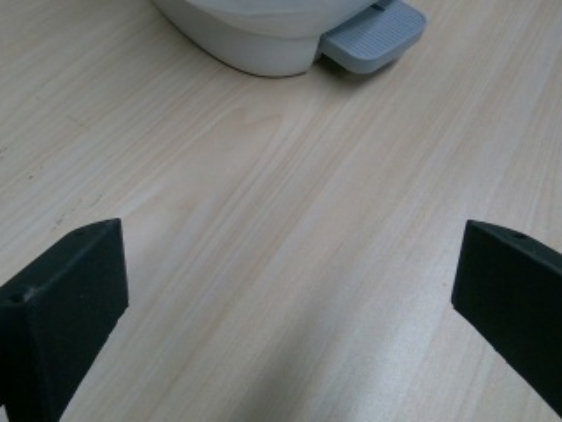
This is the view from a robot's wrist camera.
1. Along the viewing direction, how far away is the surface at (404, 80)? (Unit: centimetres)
26.1 centimetres.
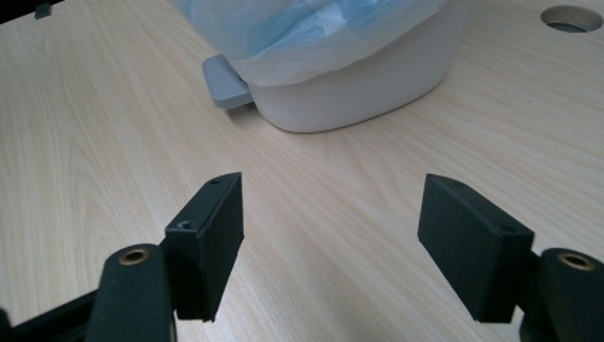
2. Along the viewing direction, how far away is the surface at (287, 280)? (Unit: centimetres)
18.4 centimetres.
